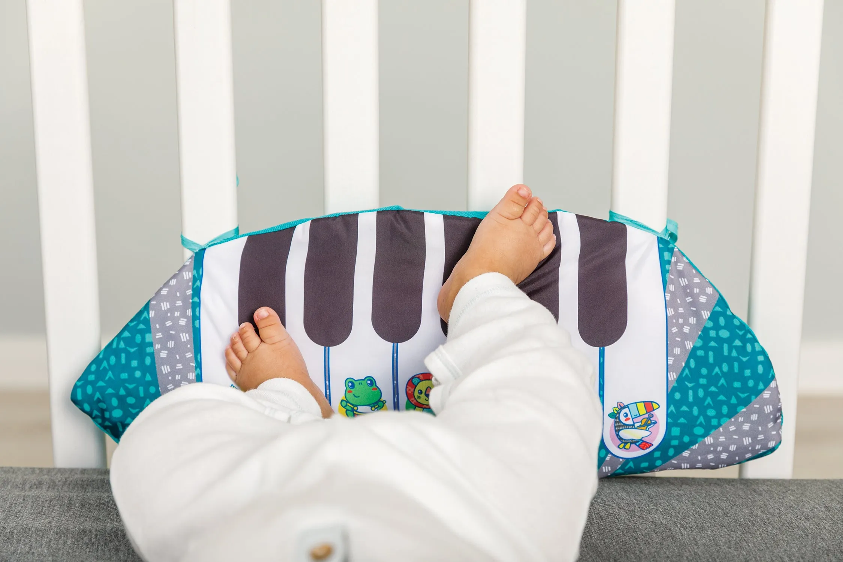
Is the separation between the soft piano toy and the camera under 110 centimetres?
Yes.
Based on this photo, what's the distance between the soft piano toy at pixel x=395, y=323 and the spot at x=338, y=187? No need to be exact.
10 centimetres.
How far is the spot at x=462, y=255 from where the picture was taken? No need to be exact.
62 centimetres.
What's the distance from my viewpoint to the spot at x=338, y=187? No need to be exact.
63 centimetres.
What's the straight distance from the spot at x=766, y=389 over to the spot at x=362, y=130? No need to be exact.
32 centimetres.
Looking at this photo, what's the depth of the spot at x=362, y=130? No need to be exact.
62 centimetres.
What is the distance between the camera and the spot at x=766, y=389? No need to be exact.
62 centimetres.
